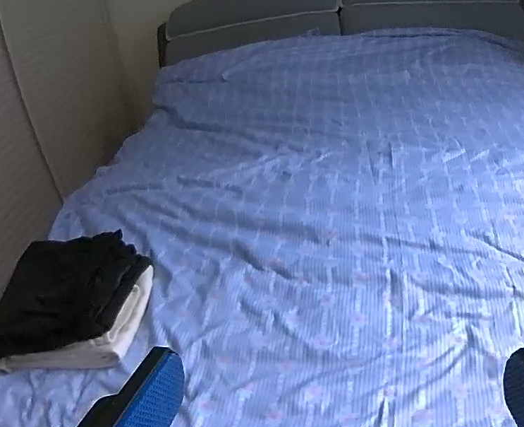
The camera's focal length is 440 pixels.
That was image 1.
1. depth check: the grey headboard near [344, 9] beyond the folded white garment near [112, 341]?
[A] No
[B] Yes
[B]
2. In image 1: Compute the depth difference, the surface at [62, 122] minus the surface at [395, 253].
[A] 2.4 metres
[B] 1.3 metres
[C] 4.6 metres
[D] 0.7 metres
[B]
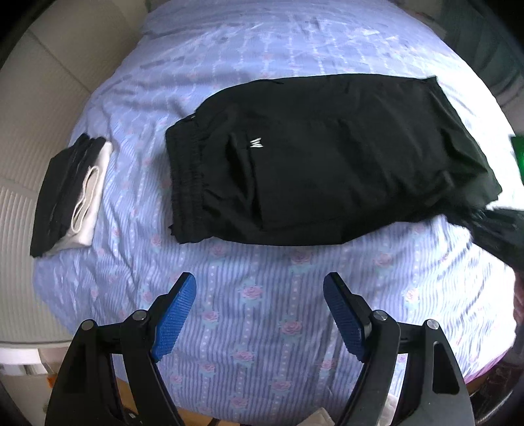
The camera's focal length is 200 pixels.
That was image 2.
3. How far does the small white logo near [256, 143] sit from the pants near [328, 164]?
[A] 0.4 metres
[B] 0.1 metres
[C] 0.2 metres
[B]
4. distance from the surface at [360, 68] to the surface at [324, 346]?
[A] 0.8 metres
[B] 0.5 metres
[B]
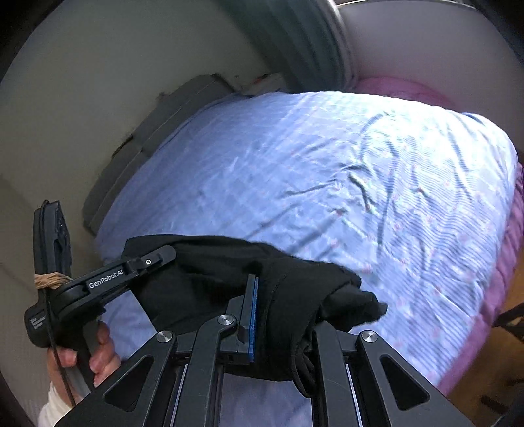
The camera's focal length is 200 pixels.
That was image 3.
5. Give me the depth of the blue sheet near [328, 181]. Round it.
0.4 metres
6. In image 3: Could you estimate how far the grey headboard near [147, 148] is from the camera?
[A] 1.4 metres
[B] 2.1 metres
[A]
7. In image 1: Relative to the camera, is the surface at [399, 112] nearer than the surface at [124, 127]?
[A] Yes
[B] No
[A]
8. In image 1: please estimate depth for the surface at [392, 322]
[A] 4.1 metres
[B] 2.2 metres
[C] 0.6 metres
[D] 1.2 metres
[C]
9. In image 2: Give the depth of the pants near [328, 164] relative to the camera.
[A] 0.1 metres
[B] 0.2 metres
[B]
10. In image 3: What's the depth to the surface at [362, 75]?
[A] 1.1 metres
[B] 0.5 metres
[A]
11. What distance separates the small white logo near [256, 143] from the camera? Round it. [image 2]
0.2 metres
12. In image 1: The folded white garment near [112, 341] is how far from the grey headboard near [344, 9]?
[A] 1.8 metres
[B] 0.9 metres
[A]
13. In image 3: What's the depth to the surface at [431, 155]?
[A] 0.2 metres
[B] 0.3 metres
[B]
